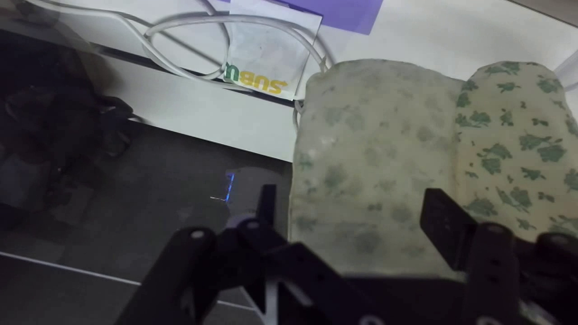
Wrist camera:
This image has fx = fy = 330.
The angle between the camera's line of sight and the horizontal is 37 degrees.
